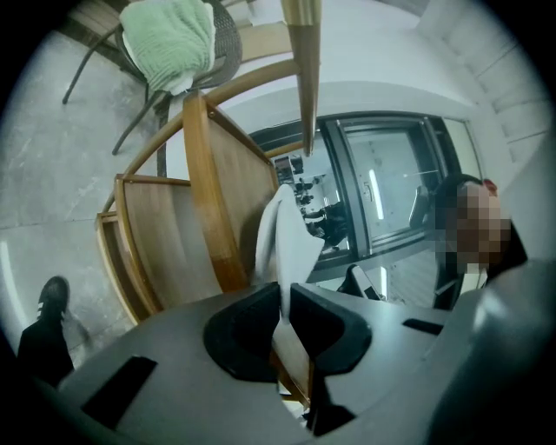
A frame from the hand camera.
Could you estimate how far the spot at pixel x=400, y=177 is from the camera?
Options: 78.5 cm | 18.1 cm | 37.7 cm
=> 78.5 cm
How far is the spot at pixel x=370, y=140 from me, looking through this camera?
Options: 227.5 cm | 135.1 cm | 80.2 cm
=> 80.2 cm
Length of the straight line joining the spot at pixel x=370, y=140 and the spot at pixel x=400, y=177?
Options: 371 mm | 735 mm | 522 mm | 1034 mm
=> 371 mm
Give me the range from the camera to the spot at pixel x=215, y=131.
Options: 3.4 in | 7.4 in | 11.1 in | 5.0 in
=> 5.0 in
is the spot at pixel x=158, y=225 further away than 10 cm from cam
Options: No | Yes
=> Yes
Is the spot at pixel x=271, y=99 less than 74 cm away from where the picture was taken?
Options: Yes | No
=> Yes
